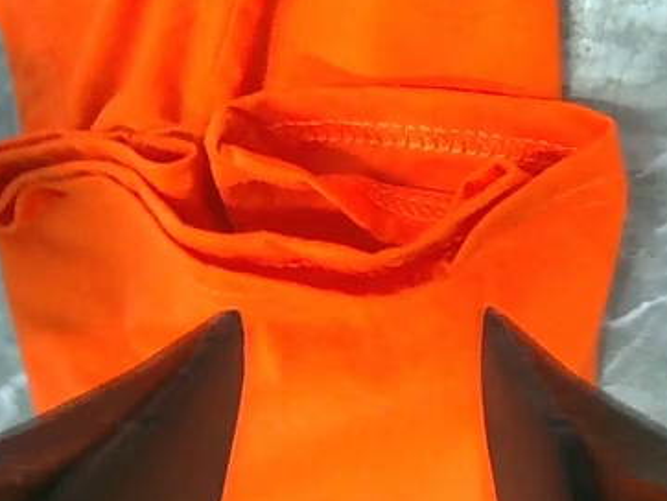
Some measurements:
In this image, is the point at (21, 196) over 30 centimetres away from the camera? Return a boolean.
false
How far away from the viewer does the point at (653, 483) sit? [centimetres] Number only.
6.1
farther from camera: the point at (367, 492) than the point at (21, 238)? Return a boolean.
false
Estimate the camera's range to the point at (384, 233). [centimetres] Number only.
18.6
The point at (94, 115) — depth? [centimetres] Number only.
22.8
Under 8 centimetres from the camera, the point at (391, 203)? Return a boolean.
false
